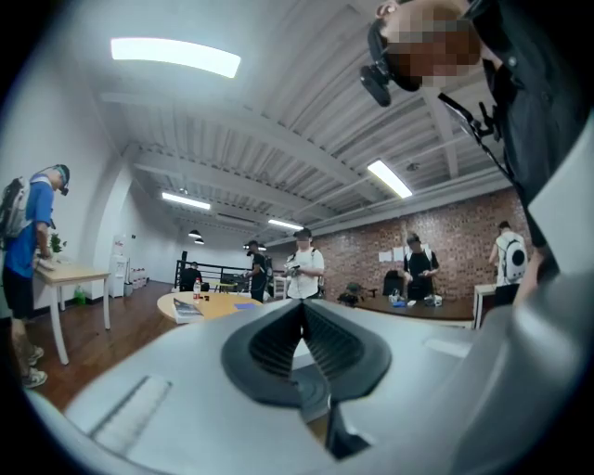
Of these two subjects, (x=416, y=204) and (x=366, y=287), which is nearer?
(x=416, y=204)

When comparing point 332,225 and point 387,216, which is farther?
point 332,225

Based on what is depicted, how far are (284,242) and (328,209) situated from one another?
2110mm

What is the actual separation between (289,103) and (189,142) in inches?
70.44

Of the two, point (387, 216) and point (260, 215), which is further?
point (260, 215)

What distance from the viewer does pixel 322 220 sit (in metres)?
4.61

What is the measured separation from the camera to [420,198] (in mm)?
2277

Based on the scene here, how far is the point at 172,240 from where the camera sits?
401.5cm

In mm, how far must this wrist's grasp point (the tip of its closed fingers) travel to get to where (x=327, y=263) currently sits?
4473

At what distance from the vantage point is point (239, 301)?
1333 millimetres

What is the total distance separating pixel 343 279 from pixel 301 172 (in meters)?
3.01

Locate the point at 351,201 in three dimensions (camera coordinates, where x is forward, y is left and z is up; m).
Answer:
(3.675, -1.470, 0.844)

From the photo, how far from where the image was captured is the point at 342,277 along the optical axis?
3.79 meters

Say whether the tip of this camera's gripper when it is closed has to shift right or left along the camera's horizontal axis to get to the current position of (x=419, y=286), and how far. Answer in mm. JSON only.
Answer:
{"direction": "right", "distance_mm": 1550}

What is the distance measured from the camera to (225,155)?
2.19 m

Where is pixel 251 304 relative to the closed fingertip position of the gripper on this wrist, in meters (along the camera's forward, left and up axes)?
(1.180, 0.472, -0.681)

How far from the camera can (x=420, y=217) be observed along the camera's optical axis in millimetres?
2401

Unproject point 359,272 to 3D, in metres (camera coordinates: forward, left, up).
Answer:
(3.388, -1.600, -1.037)

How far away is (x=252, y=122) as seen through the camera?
1391 mm

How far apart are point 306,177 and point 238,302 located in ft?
8.31

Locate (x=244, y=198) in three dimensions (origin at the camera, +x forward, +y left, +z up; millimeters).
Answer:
(3840, 1534, 964)

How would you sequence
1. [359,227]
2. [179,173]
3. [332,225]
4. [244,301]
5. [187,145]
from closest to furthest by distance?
[244,301]
[187,145]
[179,173]
[359,227]
[332,225]

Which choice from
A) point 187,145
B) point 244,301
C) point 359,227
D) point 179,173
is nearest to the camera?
point 244,301

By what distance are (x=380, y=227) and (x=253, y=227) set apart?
13.856 ft

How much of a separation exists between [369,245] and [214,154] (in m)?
3.94

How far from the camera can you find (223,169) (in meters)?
2.56

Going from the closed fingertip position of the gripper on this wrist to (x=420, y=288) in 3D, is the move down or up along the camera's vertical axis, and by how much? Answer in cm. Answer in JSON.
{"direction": "down", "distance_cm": 66.8}
